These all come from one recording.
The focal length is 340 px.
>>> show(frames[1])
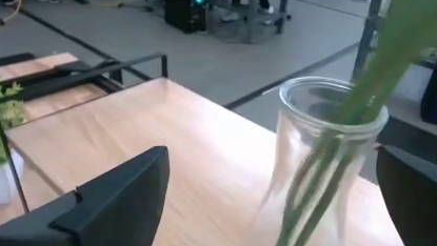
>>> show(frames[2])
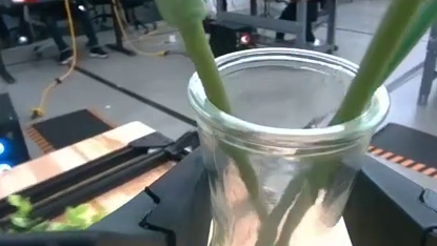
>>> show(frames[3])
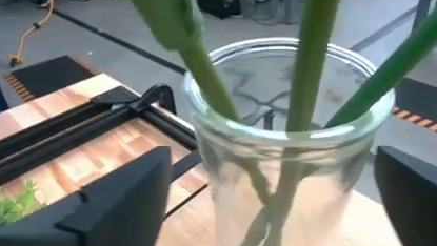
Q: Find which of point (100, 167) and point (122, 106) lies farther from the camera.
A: point (122, 106)
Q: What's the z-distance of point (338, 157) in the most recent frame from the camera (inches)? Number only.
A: 3.4
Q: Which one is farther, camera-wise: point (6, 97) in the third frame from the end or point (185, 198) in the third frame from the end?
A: point (6, 97) in the third frame from the end
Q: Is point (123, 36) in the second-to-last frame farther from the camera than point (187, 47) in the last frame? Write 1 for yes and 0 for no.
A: 1
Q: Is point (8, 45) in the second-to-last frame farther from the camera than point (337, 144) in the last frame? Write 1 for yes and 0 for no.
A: 1
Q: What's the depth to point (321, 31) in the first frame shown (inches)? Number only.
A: 152.2
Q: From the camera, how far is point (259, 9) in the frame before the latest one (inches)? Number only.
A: 144.3
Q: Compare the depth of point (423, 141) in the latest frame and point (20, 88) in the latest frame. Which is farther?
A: point (20, 88) in the latest frame
